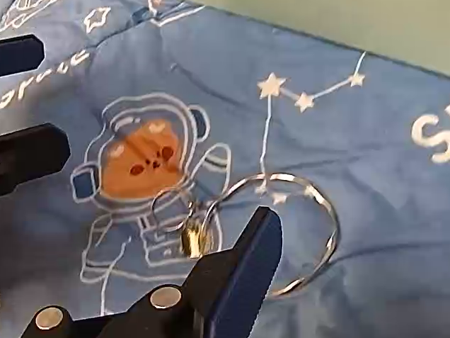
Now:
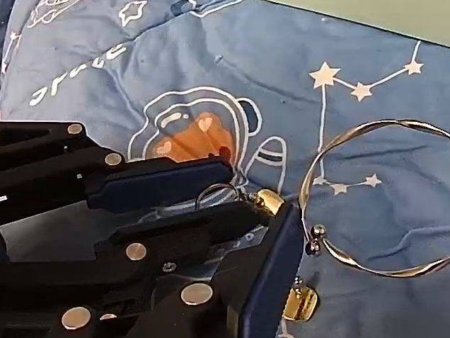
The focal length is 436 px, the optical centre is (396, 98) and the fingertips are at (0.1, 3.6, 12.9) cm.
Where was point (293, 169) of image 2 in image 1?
[236, 176]
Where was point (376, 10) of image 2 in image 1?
[325, 22]
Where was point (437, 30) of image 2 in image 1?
[382, 43]
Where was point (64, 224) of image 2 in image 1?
[21, 223]
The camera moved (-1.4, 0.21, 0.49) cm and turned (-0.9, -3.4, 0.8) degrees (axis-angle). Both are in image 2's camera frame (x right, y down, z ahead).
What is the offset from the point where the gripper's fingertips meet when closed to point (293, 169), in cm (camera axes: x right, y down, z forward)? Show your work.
Match in image 1: (236, 176)
Lens distortion: too large to triangulate
Depth ~ 16.5 cm
Right of the camera ~ -4.0 cm
Down from the camera ~ 2.8 cm
Offset = (right, down, depth) - fingertips = (-4.0, 2.8, 16.5) - (0.1, 3.6, 12.9) = (-4.1, -0.8, 3.6) cm
Between the fingers? no
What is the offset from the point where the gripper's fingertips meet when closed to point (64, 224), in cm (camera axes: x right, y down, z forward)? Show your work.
Match in image 1: (21, 223)
Lens distortion: too large to triangulate
Depth ~ 15.0 cm
Right of the camera ~ -15.2 cm
Down from the camera ~ 5.8 cm
Offset = (right, down, depth) - fingertips = (-15.2, 5.8, 15.0) - (0.1, 3.6, 12.9) = (-15.3, 2.2, 2.1) cm
Between the fingers? no
